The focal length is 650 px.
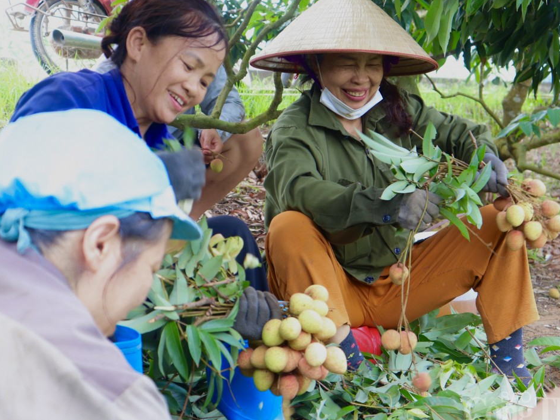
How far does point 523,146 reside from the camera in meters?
3.84

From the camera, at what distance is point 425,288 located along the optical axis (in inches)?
93.2

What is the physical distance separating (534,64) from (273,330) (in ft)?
6.91

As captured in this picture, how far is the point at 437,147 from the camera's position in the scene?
81.9 inches

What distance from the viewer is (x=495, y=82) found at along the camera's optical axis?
486cm

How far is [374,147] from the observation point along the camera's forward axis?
2105 mm

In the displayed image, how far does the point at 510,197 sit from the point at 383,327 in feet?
2.22

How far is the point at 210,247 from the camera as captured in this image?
1704 millimetres

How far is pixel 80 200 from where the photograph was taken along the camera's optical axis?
951 mm

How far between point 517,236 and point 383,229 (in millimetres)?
492

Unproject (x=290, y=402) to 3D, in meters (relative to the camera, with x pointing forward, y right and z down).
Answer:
(1.90, 0.03, 0.56)

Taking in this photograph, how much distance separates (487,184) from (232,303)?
1.04m

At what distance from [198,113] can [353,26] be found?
757 millimetres

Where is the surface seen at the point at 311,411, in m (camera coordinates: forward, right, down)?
(1.95, 0.09, 0.60)

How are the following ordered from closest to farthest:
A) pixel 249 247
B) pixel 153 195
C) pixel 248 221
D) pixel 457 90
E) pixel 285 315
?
pixel 153 195 → pixel 285 315 → pixel 249 247 → pixel 248 221 → pixel 457 90

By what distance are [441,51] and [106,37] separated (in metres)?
1.83

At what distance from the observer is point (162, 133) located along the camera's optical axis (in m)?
2.03

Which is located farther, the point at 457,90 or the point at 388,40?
the point at 457,90

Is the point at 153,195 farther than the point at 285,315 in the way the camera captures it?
No

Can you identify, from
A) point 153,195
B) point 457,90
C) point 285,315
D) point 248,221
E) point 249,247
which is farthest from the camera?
point 457,90

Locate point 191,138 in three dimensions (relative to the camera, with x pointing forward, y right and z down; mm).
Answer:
(1765, -238, -193)

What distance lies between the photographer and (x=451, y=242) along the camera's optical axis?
2344 millimetres

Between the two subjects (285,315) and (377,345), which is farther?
(377,345)
